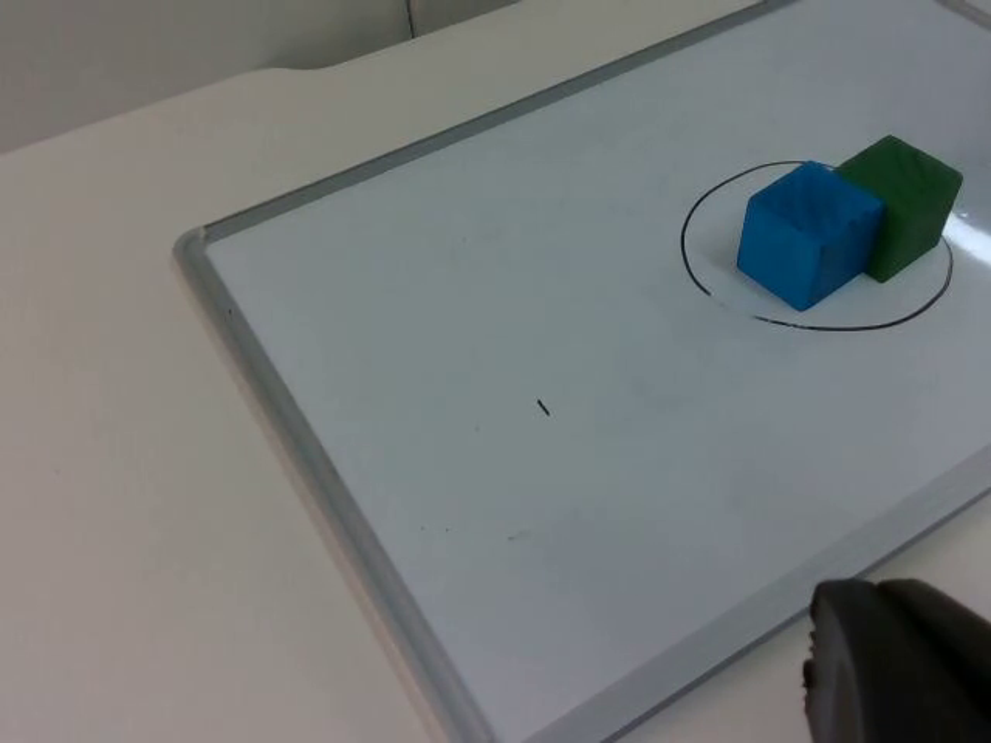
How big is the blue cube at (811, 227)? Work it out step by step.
Real size ≈ 6.8 cm
Endpoints: (772, 292), (841, 178)
Size in the image = √((841 - 772)² + (292 - 178)²) = 133 px
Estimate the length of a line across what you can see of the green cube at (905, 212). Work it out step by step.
Real size ≈ 6.6 cm
Endpoints: (865, 151), (930, 249)
Size in the image = √((930 - 865)² + (249 - 151)²) = 118 px
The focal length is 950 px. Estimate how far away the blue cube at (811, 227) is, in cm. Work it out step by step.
Depth = focal length × real size / size in the image = 950 × 6.8 / 133 = 48.6 cm
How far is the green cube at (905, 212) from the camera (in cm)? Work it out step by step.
Depth = focal length × real size / size in the image = 950 × 6.6 / 118 = 53.1 cm
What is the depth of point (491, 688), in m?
0.394
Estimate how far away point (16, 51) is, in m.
0.638
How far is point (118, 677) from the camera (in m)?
0.408
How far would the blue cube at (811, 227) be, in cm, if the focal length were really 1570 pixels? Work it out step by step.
Depth = focal length × real size / size in the image = 1570 × 6.8 / 133 = 80.3 cm
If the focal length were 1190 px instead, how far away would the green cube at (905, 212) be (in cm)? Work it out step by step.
Depth = focal length × real size / size in the image = 1190 × 6.6 / 118 = 66.6 cm
